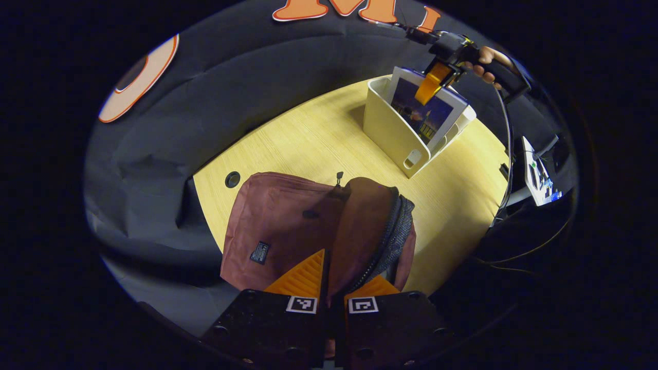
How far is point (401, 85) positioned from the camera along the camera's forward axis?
256 mm

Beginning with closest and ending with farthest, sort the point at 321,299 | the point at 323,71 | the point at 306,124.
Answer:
the point at 321,299 → the point at 323,71 → the point at 306,124

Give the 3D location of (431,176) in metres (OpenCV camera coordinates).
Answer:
(0.303, -0.043, 0.412)

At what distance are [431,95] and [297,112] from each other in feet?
1.42

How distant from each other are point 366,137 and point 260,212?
14.79 inches

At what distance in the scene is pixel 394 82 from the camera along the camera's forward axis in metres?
0.27

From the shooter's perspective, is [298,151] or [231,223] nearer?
[231,223]

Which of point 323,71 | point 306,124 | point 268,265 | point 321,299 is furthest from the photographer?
point 306,124

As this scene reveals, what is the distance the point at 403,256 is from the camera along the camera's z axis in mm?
296

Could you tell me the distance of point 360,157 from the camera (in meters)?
0.44

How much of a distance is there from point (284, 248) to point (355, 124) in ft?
1.47

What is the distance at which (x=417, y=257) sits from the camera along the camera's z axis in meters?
0.34

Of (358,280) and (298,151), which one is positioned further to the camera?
(298,151)

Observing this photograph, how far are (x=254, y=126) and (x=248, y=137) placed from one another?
0.183 feet

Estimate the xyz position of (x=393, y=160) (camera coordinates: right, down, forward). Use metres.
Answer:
(0.184, -0.094, 0.430)

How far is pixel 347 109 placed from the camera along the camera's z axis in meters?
0.51

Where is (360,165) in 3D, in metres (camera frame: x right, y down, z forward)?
(0.089, -0.072, 0.432)

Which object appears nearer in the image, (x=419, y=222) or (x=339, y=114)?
(x=419, y=222)

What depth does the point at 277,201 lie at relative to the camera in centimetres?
32.1

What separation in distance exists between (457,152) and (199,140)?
81.4 centimetres

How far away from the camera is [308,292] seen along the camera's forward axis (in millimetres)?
78

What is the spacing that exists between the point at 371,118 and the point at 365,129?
0.07 meters

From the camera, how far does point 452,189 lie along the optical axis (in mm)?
395
